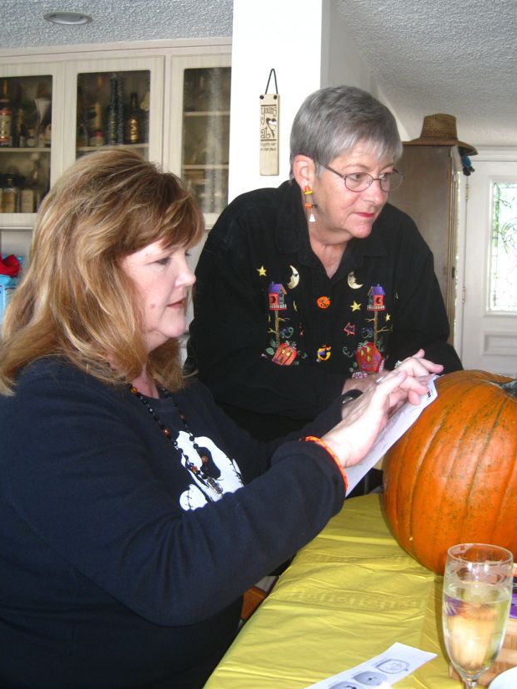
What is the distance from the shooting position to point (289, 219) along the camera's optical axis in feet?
5.54

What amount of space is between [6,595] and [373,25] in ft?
9.35

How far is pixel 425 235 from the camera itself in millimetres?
3711

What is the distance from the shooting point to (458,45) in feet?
11.3

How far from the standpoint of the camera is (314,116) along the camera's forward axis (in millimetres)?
1596

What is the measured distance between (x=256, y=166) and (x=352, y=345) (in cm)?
123

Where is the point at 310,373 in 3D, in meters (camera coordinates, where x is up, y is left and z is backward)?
(-0.06, -0.10, -1.55)

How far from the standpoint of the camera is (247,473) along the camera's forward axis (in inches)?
54.3

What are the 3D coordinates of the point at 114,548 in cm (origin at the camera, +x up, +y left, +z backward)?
(-21, 15, -82)

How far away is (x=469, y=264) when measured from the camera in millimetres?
5898

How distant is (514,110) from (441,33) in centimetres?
161

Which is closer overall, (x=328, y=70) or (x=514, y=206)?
(x=328, y=70)

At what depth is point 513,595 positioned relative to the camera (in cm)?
86

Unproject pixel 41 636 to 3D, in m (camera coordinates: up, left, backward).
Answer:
(-0.35, 0.26, -0.94)

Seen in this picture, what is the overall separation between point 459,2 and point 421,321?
1696mm

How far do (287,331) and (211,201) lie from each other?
6.44ft

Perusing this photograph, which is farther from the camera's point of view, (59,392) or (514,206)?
(514,206)

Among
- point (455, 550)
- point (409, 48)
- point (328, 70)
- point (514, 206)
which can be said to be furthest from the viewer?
point (514, 206)

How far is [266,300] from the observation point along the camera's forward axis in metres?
1.67

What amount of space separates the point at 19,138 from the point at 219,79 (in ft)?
3.39

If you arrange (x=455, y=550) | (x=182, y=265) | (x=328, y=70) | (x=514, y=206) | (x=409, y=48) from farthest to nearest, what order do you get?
1. (x=514, y=206)
2. (x=409, y=48)
3. (x=328, y=70)
4. (x=182, y=265)
5. (x=455, y=550)

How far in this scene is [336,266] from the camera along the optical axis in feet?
5.64
